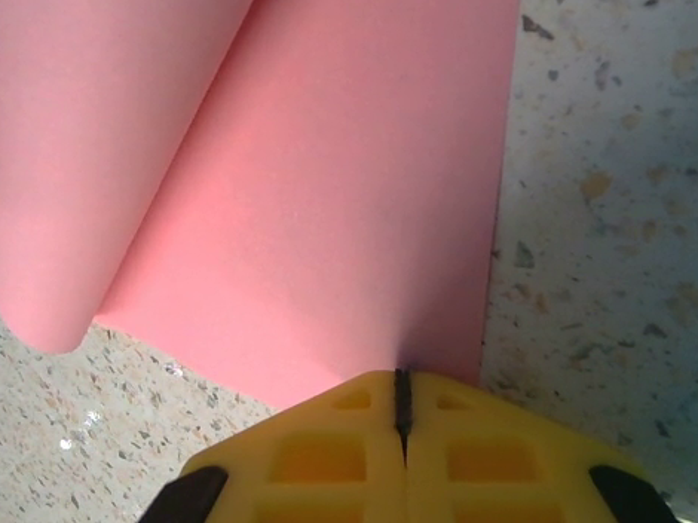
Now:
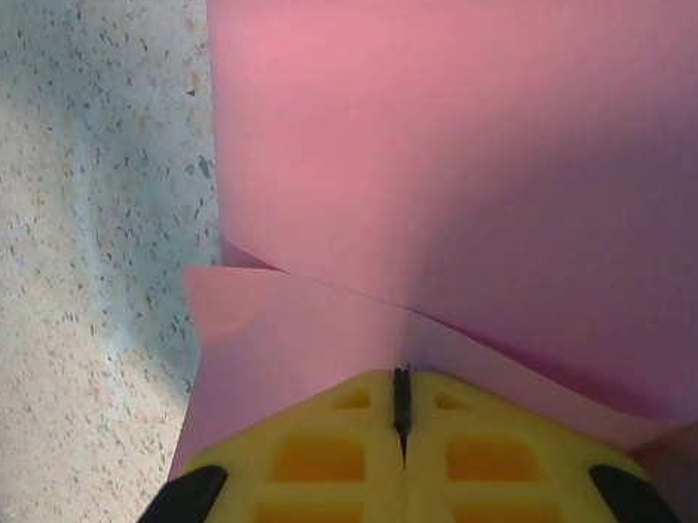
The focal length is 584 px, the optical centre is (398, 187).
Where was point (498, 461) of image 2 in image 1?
on the gripper
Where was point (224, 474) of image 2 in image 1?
on the gripper
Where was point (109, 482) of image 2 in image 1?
out of view
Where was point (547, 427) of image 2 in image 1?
on the gripper
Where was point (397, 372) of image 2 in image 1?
on the gripper
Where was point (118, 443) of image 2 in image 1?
out of view
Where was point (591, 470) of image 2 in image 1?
on the gripper
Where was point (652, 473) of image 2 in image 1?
on the gripper
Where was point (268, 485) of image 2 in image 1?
on the gripper
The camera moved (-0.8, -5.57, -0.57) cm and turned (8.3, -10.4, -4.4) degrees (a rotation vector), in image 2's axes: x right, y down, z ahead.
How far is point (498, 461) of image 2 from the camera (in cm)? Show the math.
Match in image 1: it moves with the camera, so can't triangulate
Depth by eye ≈ 7.1 cm
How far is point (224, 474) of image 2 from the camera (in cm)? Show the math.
Match in image 1: it moves with the camera, so can't triangulate
Depth by eye ≈ 6.2 cm
